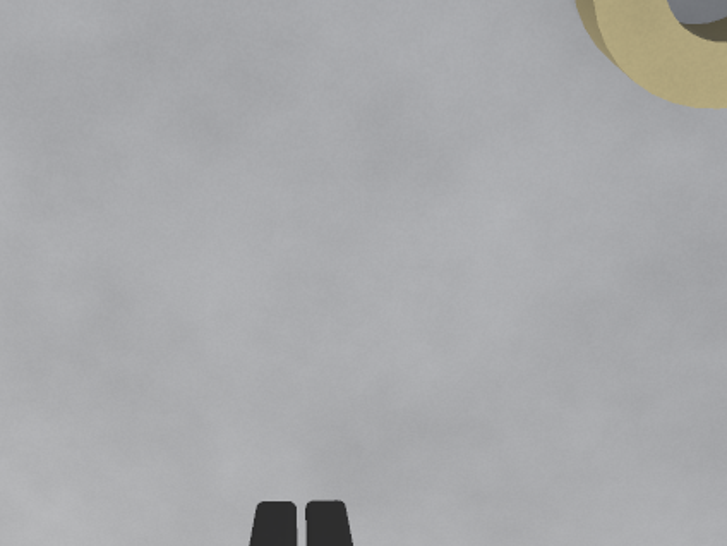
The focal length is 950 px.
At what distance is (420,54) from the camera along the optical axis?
0.234 meters

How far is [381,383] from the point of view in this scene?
27.7 cm

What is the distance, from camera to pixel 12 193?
0.802 feet

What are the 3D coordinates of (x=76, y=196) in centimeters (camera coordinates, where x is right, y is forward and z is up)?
(-7.6, 24.6, 2.0)

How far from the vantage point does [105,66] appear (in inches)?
9.09

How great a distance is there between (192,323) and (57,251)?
0.138 ft

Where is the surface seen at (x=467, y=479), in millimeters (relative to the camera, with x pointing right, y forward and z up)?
(32, 294, -63)

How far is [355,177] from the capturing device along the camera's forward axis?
0.812 feet

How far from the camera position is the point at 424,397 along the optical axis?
0.917 ft

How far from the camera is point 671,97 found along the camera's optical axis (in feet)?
0.729

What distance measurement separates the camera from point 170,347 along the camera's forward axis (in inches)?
10.54

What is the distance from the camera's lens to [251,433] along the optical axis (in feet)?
0.927

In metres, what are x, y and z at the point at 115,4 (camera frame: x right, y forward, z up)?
(-0.060, 0.224, 0.065)
